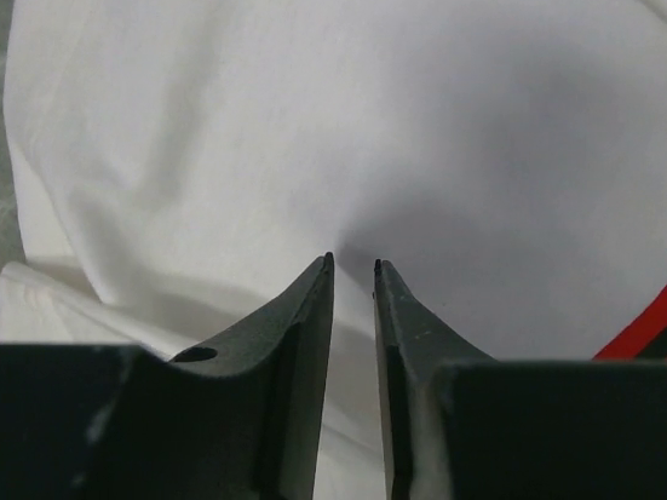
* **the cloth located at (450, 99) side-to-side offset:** Right by 2.8 cm.
